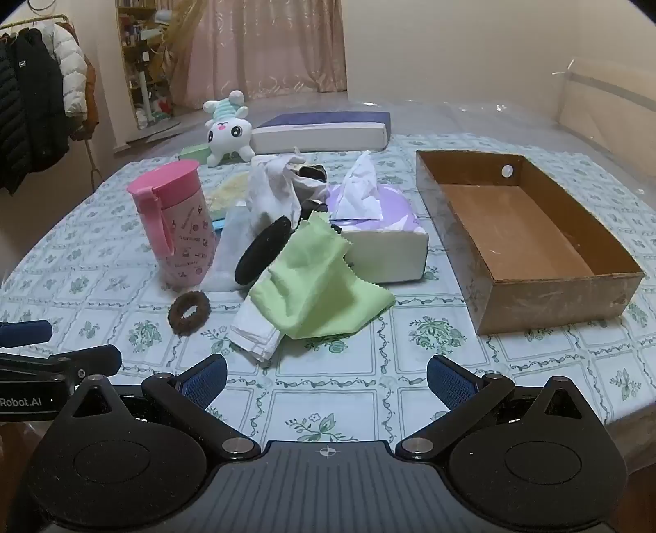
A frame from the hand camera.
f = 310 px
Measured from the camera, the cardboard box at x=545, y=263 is 0.317 m away.
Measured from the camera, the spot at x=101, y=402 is 0.069 m away.
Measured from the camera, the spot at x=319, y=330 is 0.261 m away.
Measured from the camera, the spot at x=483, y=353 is 0.239 m away.
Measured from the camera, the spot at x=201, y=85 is 1.845 m away.
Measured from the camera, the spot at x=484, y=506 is 0.040 m away.
